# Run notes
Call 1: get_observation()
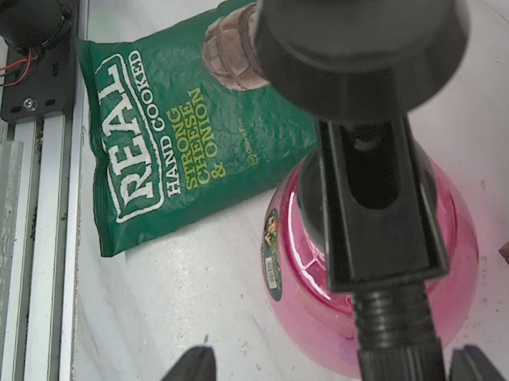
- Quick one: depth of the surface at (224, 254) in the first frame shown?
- ~0.375m.
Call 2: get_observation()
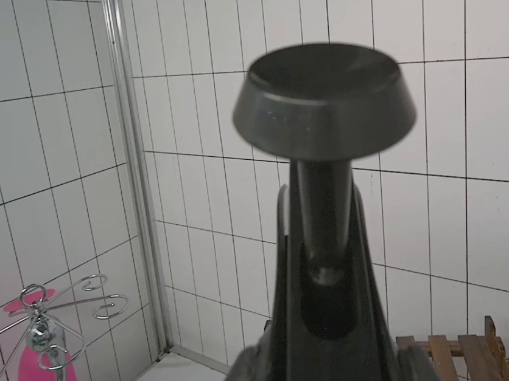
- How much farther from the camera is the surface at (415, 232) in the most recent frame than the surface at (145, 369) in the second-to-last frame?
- 0.263m.
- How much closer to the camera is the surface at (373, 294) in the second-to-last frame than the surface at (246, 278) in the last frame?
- 0.837m.
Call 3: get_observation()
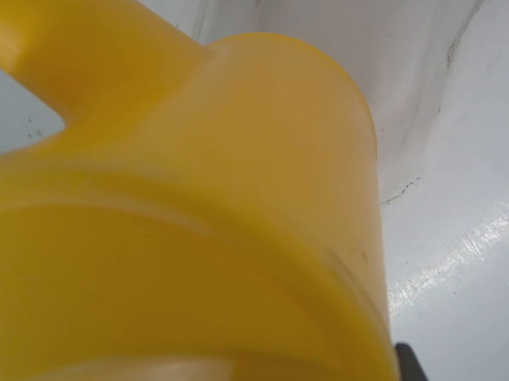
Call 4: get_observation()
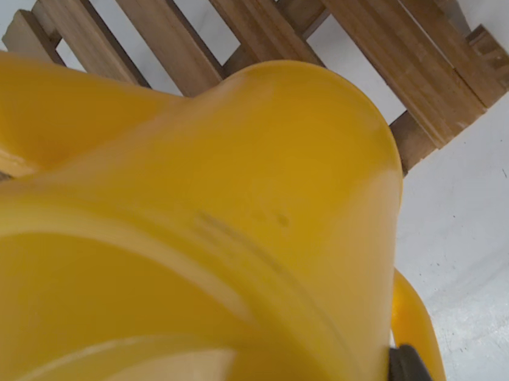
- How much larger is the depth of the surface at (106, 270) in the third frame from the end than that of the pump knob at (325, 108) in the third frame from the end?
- ~0.961m.
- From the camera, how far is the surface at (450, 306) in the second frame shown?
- ~0.633m.
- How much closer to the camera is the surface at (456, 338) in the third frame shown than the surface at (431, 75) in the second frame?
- 0.306m.
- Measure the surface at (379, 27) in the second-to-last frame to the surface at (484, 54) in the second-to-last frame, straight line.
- ~0.053m.
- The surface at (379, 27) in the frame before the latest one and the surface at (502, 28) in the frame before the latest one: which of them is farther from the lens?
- The surface at (379, 27) in the frame before the latest one.
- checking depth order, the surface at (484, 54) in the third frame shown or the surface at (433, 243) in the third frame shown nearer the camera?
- The surface at (484, 54) in the third frame shown.
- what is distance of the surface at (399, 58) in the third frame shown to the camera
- ~0.195m.
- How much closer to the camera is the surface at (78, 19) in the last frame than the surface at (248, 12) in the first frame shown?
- 0.114m.
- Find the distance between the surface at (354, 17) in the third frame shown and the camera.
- ~0.199m.
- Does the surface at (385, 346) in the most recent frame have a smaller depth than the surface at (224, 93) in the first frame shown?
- Yes.
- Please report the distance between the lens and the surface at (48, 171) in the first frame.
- ~0.443m.
